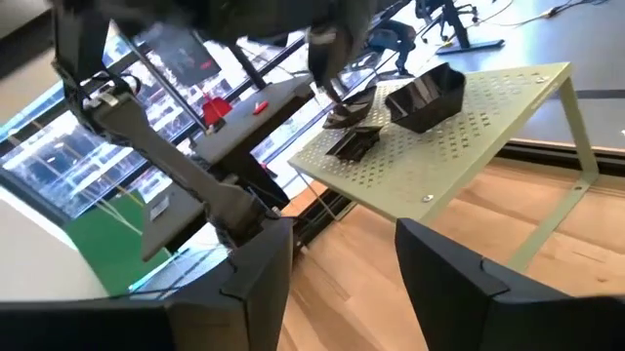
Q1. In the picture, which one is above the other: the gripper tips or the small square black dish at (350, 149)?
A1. the small square black dish at (350, 149)

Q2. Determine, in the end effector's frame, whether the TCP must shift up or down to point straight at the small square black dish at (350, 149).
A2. down

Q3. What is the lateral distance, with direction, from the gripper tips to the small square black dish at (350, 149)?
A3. 30 millimeters right

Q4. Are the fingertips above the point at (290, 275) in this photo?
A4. yes

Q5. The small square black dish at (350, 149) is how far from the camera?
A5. 415 millimeters

